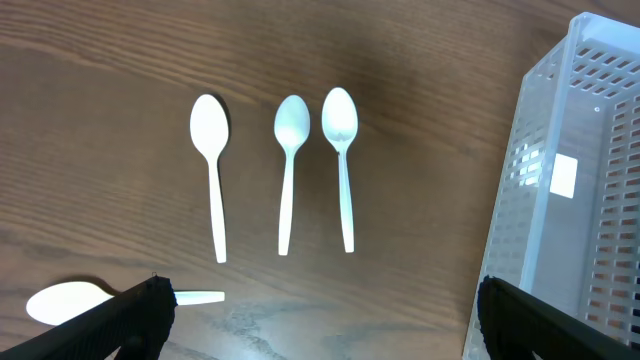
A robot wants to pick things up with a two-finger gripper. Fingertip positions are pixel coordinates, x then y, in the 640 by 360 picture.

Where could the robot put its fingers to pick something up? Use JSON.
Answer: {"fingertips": [[183, 136], [239, 126]]}

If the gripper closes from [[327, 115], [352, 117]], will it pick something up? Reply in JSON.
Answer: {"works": false, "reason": "too_narrow"}

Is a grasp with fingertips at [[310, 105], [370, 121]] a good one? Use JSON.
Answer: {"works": true}

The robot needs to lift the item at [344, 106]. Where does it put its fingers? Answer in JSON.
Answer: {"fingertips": [[315, 115], [364, 118]]}

